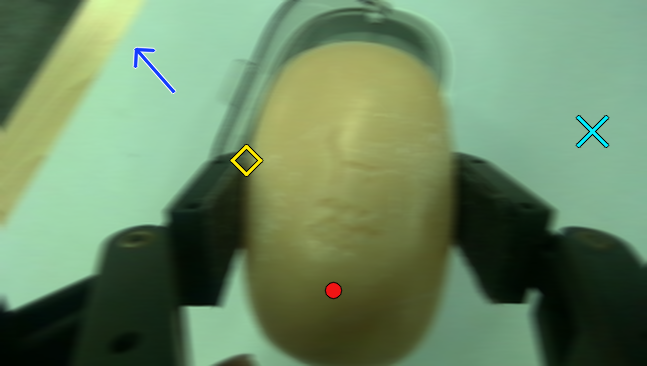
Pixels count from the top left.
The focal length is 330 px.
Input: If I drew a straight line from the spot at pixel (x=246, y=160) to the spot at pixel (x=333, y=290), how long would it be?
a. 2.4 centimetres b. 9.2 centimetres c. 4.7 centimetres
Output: c
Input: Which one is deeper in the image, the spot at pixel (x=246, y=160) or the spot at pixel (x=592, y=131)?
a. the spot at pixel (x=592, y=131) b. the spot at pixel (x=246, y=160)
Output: a
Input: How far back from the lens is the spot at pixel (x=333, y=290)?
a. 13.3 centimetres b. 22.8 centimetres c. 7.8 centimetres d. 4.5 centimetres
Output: c
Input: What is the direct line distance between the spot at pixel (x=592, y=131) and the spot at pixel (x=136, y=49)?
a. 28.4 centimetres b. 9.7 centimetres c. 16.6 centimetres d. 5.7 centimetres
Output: a
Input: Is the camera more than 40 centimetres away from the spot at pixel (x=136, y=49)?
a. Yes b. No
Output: b
